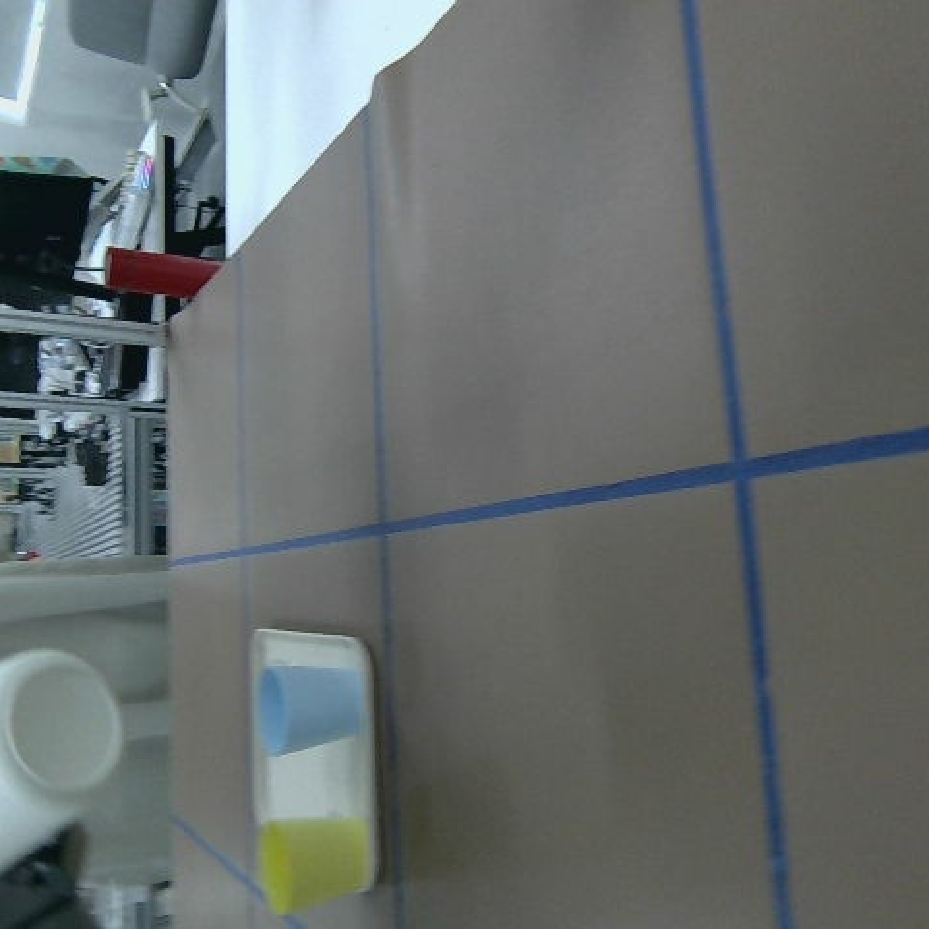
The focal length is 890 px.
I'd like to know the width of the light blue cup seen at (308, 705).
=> Measured across, the light blue cup seen at (308, 705) comes to 6.6 centimetres.
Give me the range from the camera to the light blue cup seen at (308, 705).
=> Looking through the camera, the light blue cup seen at (308, 705) is about 75.4 centimetres away.
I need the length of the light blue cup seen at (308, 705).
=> From one end to the other, the light blue cup seen at (308, 705) is roughly 9.4 centimetres.
